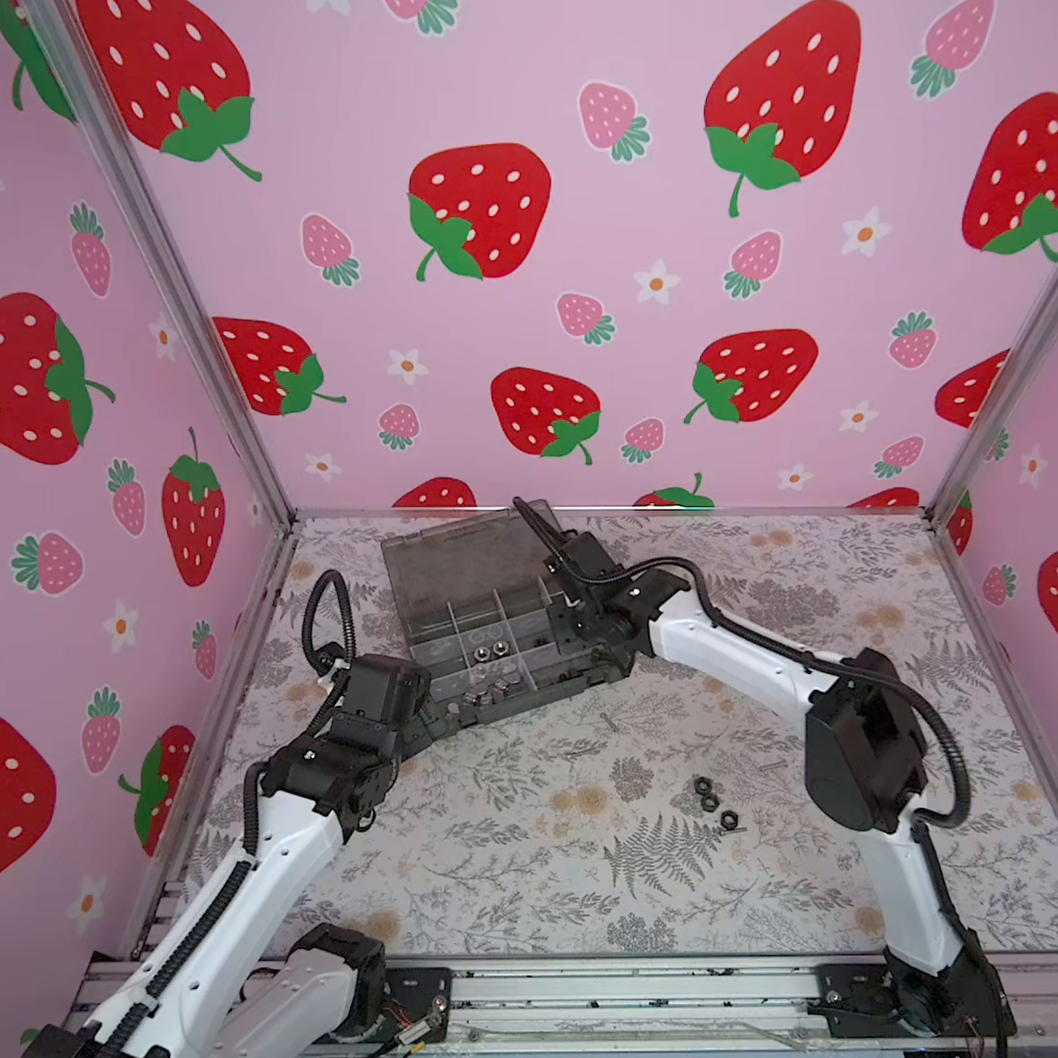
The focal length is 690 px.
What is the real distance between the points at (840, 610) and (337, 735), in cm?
80.7
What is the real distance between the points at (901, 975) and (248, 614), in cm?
103.8
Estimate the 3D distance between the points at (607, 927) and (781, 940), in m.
0.20
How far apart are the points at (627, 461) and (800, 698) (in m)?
0.71
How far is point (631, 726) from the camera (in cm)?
97.2
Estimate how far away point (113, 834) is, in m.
0.85
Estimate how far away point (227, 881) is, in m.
0.47
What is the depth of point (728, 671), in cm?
62.0
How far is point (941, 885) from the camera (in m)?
0.60
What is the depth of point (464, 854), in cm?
86.1
